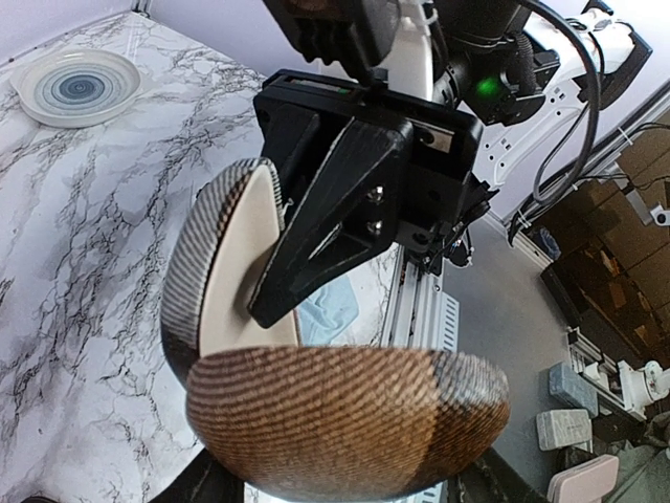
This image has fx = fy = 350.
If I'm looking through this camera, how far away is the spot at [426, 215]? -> Roughly 6.4 in from the viewpoint.
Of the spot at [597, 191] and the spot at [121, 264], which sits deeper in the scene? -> The spot at [597, 191] is farther.
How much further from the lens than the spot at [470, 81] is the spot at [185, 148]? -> Depth difference is 9.0 in.
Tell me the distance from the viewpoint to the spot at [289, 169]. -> I'd say 5.0 in.
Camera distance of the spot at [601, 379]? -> The depth is 27.0 in.
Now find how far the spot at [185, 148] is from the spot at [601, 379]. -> roughly 39.5 in
